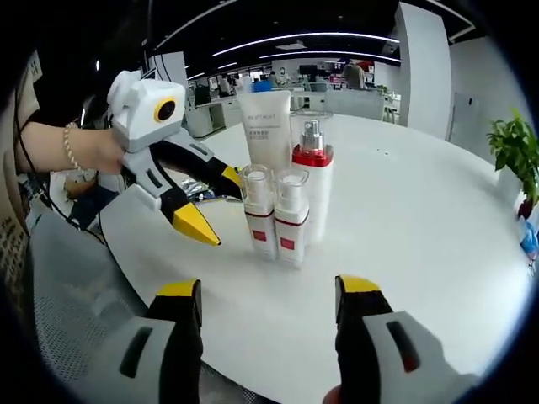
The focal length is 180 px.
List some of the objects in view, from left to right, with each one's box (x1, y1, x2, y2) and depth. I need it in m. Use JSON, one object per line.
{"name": "white squeeze tube", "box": [237, 91, 291, 174], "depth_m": 0.169}
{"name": "white squeeze tube", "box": [240, 165, 277, 260], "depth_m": 0.151}
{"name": "white squeeze tube", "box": [275, 168, 309, 268], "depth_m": 0.151}
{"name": "red and white spray bottle", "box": [291, 120, 334, 244], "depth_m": 0.158}
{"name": "gray mesh chair", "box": [307, 82, 329, 92], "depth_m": 2.871}

